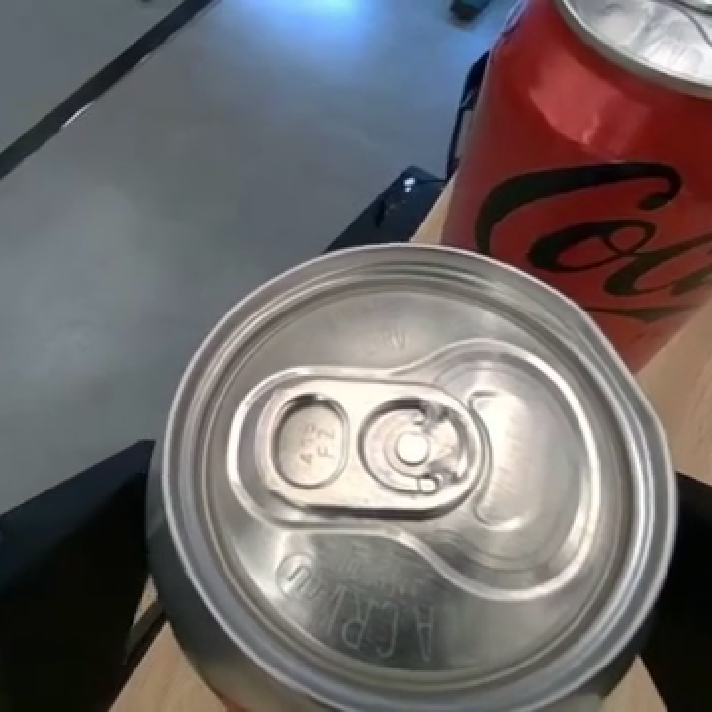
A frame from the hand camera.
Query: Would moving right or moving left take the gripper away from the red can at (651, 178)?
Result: left
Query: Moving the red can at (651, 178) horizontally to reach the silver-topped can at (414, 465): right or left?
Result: left
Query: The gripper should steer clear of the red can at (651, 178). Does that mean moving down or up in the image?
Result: down
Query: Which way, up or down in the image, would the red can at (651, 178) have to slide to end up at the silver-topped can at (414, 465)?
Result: down
